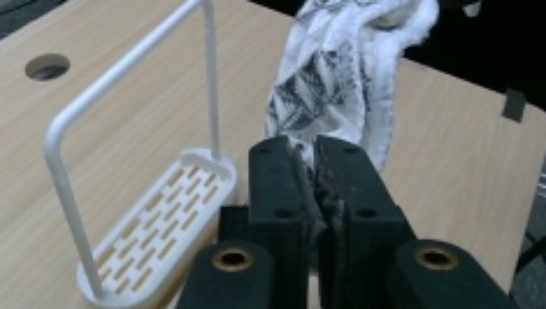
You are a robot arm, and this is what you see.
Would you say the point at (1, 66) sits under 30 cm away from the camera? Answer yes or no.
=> no
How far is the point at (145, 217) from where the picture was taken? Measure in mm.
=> The camera is 417 mm from the point at (145, 217).
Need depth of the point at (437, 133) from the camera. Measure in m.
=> That's 0.524 m.
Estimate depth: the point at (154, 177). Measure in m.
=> I'd say 0.461 m.
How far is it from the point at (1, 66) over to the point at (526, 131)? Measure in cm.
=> That's roughly 57.9 cm.
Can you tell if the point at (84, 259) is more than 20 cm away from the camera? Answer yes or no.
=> yes
